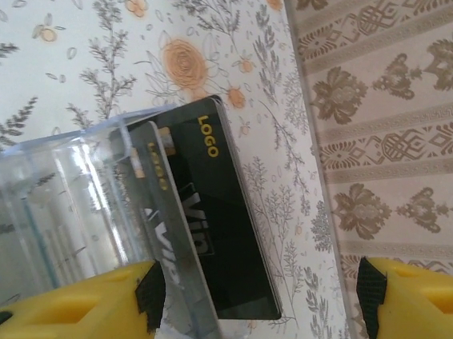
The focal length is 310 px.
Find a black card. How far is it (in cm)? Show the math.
Pixel: (228, 228)
Edges: (184, 106), (255, 319)
Size in pixels = sqrt((255 - 184)^2 + (319 - 106)^2) = 225 px
True size ≈ 9.0 cm
Distance from the camera = focal length * true size / size in pixels = 310 * 9.0 / 225 = 12.4 cm
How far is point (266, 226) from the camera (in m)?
0.29
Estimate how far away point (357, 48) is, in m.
0.35
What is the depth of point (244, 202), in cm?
12.0
